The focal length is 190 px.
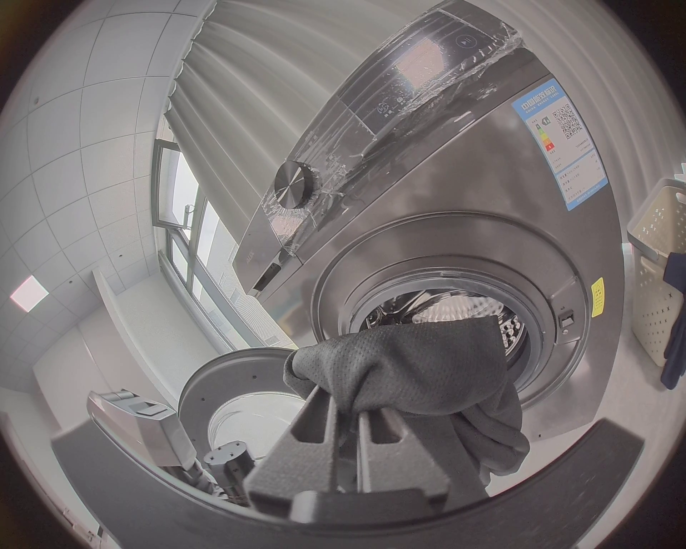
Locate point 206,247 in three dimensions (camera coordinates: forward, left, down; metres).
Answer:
(1.981, 1.710, -0.336)

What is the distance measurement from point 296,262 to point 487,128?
279 millimetres

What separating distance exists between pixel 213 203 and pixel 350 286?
1.330 metres

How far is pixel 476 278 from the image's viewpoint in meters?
0.175

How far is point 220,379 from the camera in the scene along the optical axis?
282 millimetres

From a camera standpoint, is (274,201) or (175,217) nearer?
(274,201)

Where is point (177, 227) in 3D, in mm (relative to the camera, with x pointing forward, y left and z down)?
(2036, 2358, -661)

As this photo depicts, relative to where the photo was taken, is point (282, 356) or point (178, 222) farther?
point (178, 222)

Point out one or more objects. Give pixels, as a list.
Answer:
- laundry basket [655, 271]

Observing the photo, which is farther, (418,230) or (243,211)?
(243,211)

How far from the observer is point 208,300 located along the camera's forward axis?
8.352 feet

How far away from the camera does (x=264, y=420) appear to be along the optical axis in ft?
0.914

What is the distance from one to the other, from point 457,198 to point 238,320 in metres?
2.802

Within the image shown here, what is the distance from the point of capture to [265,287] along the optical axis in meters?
0.357

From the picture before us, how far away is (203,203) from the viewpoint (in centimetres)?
157.1

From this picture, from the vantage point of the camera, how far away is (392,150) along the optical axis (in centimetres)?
14.8

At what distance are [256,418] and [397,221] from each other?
40.8cm

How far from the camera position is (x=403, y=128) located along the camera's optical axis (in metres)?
0.132
